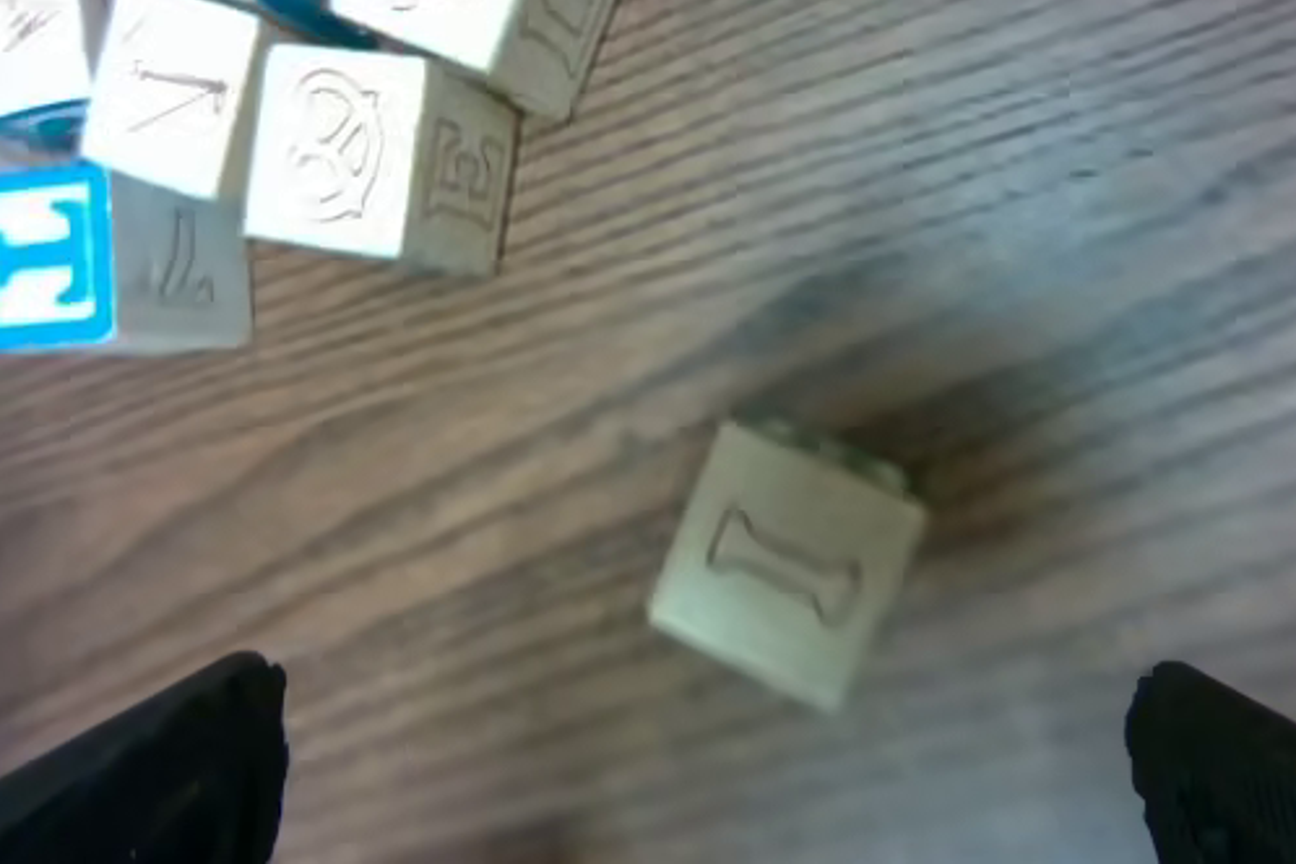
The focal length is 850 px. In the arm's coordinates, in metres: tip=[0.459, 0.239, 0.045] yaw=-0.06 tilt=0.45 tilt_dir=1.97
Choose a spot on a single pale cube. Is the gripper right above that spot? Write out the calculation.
Single pale cube: at (789, 566)
Spot straight below the gripper: (758, 647)
Offset right in the picture ≈ 0.004 m
Offset up in the picture ≈ 0.011 m
Picture right, in the arm's axes = (cos(yaw), sin(yaw)) = (cos(-0.06), sin(-0.06)) = (0.998, -0.060)
Picture up, in the arm's axes = (-sin(yaw), cos(yaw)) = (0.060, 0.998)
Move = offset right × picture right + offset up × picture up = 0.004 × (0.998, -0.060) + 0.011 × (0.060, 0.998) = (0.005, 0.011) m
Goal = tip + move = (0.459, 0.239) + (0.005, 0.011) = (0.464, 0.250) m
Distance to move = √(0.005² + 0.011²) = 0.012 m
Lined up (within 0.02 m)? 0.012 < 0.02, so yes
